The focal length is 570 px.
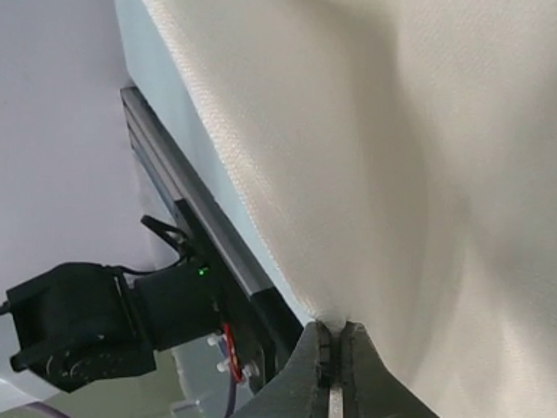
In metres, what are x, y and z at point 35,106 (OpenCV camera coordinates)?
(-0.258, -0.108, 0.649)

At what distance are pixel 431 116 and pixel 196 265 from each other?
0.331 m

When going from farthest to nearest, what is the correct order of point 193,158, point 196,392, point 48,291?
point 196,392 → point 193,158 → point 48,291

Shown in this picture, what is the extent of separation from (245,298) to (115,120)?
0.369m

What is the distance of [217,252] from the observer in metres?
0.448

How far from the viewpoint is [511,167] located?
0.136 metres

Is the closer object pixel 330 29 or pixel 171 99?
pixel 330 29

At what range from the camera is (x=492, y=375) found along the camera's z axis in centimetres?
16.4

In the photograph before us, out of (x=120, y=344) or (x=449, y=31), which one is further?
(x=120, y=344)

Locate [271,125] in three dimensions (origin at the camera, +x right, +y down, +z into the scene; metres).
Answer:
(-0.002, -0.022, 0.152)

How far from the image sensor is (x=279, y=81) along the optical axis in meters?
0.158

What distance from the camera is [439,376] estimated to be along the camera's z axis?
0.188 m

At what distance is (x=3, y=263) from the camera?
28.90 inches

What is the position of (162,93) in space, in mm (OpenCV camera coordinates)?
(-98, -98, 511)

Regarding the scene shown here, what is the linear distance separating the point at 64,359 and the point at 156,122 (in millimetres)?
262

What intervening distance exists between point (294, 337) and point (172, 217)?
240 millimetres

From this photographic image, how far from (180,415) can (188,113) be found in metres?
0.556

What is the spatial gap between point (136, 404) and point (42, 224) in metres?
0.314

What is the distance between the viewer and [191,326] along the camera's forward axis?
446 millimetres

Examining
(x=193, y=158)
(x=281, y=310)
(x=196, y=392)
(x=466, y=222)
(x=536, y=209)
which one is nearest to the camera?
(x=536, y=209)

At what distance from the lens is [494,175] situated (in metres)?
0.142

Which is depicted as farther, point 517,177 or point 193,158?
point 193,158

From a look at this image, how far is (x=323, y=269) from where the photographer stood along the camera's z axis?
14.3 cm
